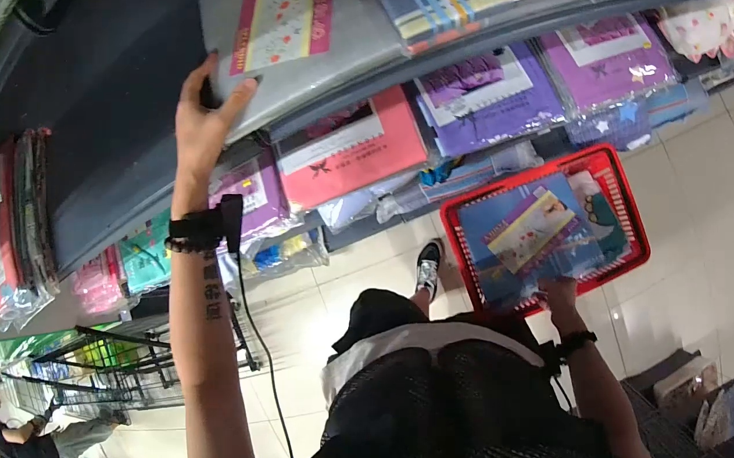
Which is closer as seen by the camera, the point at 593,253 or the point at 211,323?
the point at 211,323

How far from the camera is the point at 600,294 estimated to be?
51.13 inches

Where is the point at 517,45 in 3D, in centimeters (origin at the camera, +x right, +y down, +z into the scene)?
(29.1, -36.6, 59.5)

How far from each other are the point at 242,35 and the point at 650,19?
37.19 inches

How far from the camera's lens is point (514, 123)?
60.6 cm

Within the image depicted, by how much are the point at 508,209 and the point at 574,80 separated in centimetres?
34.4

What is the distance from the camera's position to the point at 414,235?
153.5cm

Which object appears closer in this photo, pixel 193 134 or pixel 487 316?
pixel 193 134

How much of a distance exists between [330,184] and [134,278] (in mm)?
624

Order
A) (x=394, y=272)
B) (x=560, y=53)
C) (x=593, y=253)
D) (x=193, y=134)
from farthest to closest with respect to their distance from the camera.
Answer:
(x=394, y=272)
(x=593, y=253)
(x=560, y=53)
(x=193, y=134)

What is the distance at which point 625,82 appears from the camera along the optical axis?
0.530 meters

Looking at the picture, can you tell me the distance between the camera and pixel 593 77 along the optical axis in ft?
1.771

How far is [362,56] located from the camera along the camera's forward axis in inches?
13.88

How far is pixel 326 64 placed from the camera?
363mm

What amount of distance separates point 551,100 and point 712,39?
20.20 inches

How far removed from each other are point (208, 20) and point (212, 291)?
377 mm

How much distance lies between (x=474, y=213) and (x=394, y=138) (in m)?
0.304

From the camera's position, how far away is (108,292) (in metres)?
0.812

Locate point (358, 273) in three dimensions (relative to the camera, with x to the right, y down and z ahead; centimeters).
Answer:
(-4.1, 20.2, 160.2)

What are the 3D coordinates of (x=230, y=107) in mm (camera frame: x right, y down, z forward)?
(-159, -135, 370)

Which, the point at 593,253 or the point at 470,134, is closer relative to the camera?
the point at 470,134

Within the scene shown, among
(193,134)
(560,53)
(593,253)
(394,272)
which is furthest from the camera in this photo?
(394,272)

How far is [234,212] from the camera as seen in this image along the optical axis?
424 millimetres
